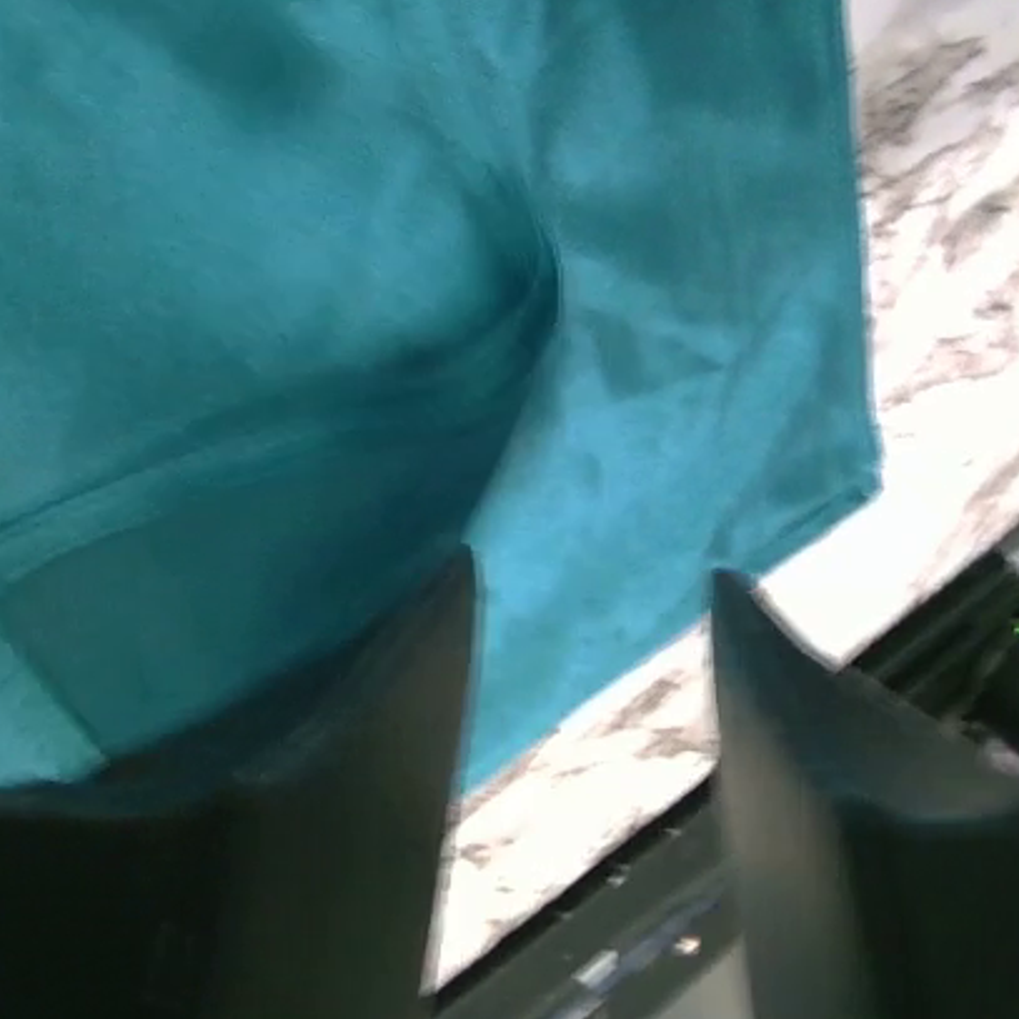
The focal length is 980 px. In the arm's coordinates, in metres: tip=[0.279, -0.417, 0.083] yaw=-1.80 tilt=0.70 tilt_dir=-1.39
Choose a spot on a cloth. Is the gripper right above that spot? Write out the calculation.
Cloth: at (274, 189)
Where the gripper would land: (404, 420)
Offset right in the image ≈ -0.016 m
Offset up in the image ≈ 0.049 m
Image right, in the arm's axes = (cos(yaw), sin(yaw)) = (cos(-1.80), sin(-1.80)) = (-0.227, -0.974)
Image up, in the arm's axes = (-sin(yaw), cos(yaw)) = (0.974, -0.227)
Move = offset right × image right + offset up × image up = -0.016 × (-0.227, -0.974) + 0.049 × (0.974, -0.227) = (0.051, 0.004) m
New position = tip + move = (0.279, -0.417) + (0.051, 0.004) = (0.330, -0.413) m
Length of the move = √(0.051² + 0.004²) = 0.051 m
Lined up (within 0.02 m)? 0.051 ≥ 0.02, so no
